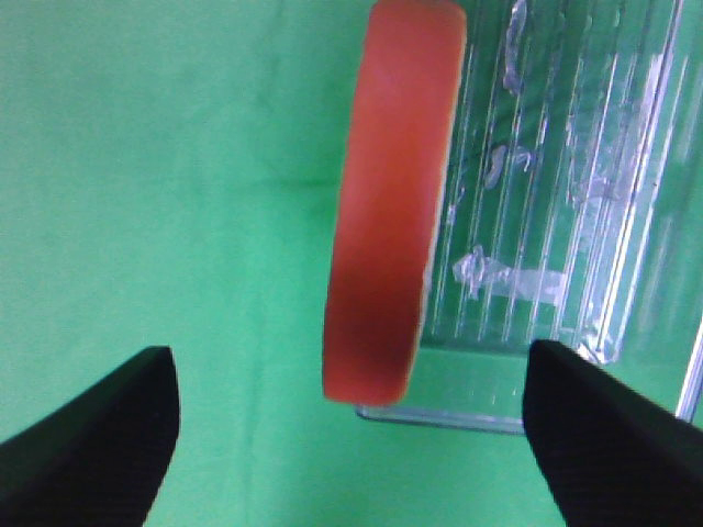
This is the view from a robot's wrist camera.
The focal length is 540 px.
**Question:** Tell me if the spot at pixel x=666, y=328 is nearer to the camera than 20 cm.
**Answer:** no

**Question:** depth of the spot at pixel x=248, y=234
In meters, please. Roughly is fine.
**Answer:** 0.25 m

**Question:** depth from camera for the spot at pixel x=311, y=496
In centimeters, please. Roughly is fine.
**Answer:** 29 cm

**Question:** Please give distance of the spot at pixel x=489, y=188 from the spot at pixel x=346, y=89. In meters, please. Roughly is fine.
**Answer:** 0.08 m

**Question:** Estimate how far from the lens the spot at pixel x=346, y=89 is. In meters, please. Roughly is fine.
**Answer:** 0.23 m

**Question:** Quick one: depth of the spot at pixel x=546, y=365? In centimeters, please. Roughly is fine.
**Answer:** 11 cm

